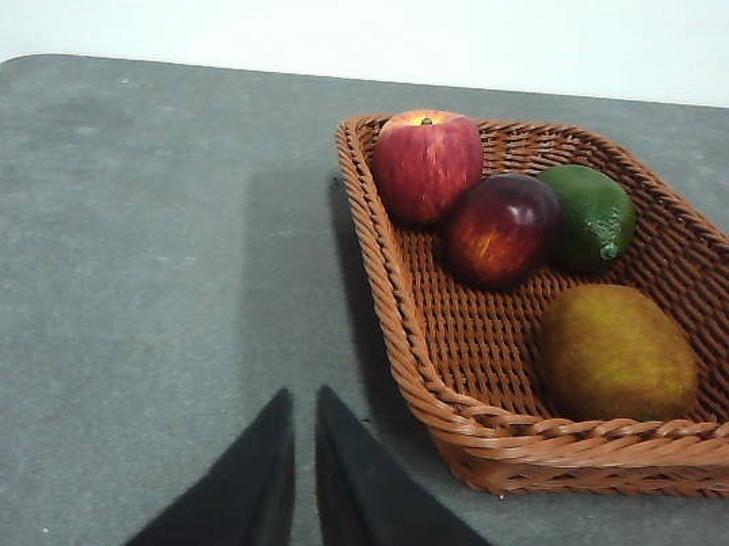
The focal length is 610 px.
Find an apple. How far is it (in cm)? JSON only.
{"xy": [428, 159], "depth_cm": 36.3}
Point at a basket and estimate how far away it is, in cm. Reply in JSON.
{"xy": [460, 342], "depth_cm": 30.9}
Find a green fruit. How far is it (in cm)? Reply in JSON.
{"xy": [598, 213], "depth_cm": 34.3}
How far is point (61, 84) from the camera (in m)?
0.606
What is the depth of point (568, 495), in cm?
24.9
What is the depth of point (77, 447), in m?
0.247
